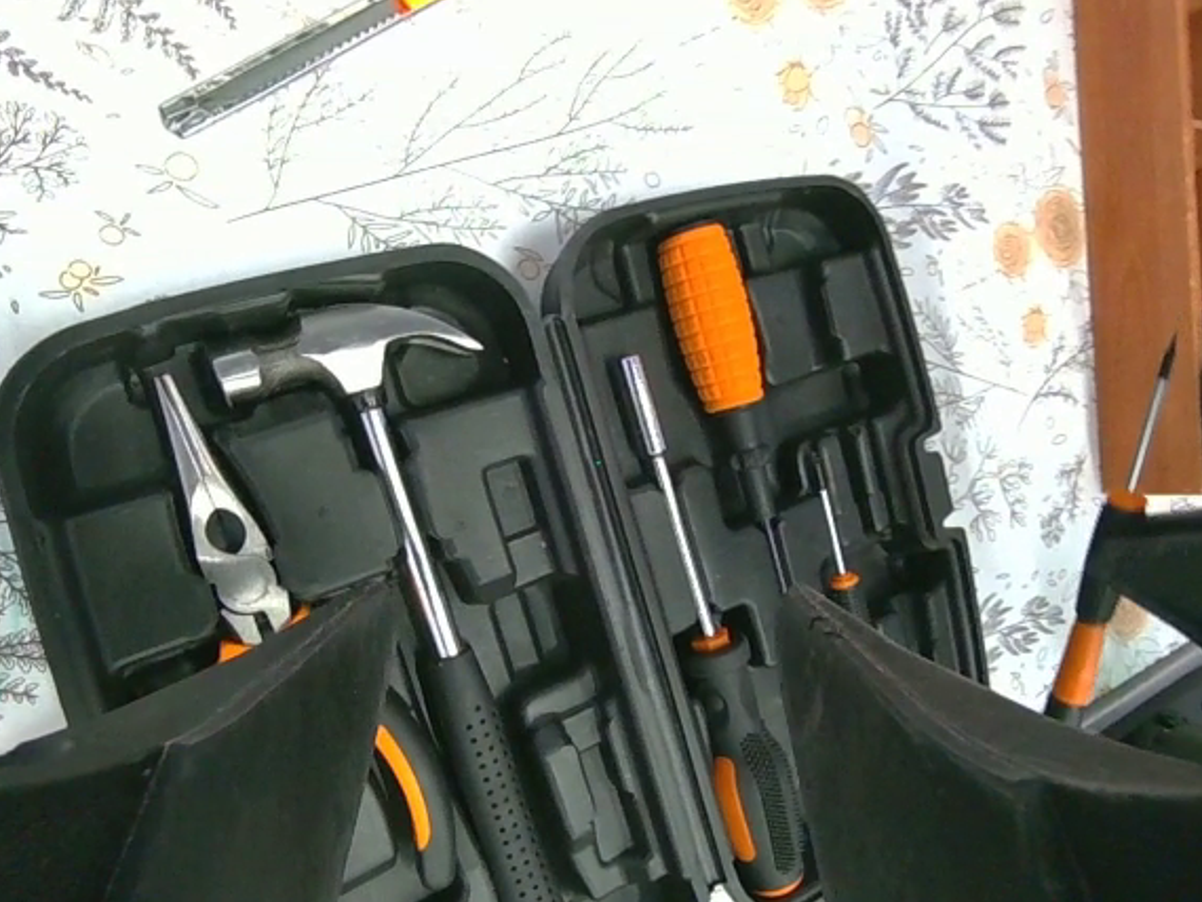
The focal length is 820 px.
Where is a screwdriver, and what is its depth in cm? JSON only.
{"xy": [753, 774], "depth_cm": 28.2}
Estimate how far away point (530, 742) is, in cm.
25.7
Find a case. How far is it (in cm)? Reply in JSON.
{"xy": [547, 525], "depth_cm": 25.5}
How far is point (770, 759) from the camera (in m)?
0.28
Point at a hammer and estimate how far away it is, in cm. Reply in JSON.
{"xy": [340, 346], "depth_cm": 22.6}
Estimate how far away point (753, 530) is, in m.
0.29
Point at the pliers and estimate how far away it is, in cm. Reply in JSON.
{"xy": [233, 553], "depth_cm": 21.8}
